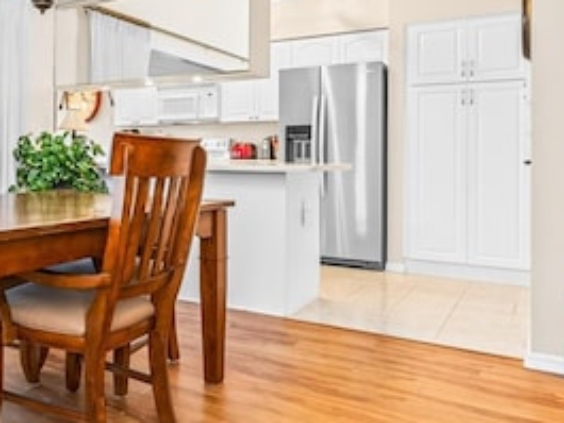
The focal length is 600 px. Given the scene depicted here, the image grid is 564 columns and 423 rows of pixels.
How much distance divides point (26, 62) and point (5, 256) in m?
2.91

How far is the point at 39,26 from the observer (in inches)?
161

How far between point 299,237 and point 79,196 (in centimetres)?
170

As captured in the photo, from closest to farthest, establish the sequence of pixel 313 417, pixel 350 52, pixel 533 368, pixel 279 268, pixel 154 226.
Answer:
pixel 154 226 → pixel 313 417 → pixel 533 368 → pixel 279 268 → pixel 350 52

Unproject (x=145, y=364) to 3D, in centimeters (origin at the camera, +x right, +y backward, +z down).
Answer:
(-63, -272, 69)

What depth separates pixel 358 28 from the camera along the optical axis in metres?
5.48

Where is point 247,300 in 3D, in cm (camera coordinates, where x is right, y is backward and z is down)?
(-24, -380, 54)

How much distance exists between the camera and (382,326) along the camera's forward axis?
11.9 ft

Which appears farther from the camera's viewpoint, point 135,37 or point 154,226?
point 135,37

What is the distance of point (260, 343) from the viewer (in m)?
3.15

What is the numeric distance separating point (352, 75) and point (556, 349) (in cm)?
301

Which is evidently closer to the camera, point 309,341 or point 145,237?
point 145,237

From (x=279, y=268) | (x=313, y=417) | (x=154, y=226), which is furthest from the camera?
(x=279, y=268)

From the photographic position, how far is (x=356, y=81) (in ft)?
17.6

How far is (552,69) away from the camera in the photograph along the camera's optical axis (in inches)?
115

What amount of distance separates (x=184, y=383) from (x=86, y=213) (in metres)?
0.95

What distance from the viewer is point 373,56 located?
5.44 m

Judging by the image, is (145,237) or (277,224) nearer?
(145,237)

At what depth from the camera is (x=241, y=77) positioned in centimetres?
395

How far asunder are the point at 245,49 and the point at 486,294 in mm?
2400

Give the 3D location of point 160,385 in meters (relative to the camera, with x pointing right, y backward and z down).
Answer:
(-0.42, -2.02, 0.58)

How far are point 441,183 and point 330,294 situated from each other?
4.93 feet

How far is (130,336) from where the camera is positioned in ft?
6.11
